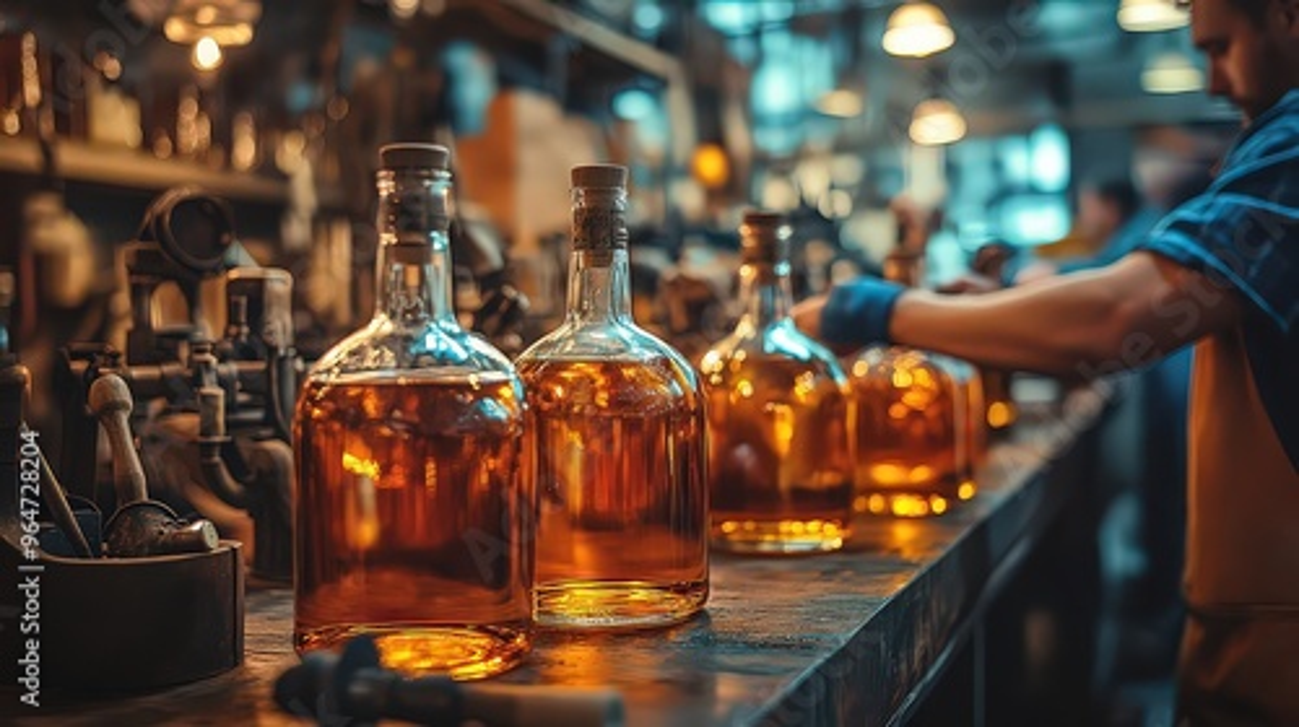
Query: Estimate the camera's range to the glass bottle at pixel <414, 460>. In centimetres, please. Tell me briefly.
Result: That's 104.9 centimetres.
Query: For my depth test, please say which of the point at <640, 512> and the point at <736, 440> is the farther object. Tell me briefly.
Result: The point at <736, 440> is further.
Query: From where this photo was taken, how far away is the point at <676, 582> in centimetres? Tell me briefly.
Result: Approximately 117.8 centimetres.
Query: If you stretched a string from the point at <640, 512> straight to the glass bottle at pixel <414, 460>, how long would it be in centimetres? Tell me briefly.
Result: Close to 17.2 centimetres.
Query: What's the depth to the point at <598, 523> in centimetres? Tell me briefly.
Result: It's about 118.0 centimetres away.
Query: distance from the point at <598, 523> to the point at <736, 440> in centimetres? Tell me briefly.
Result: Around 27.4 centimetres, point to point.
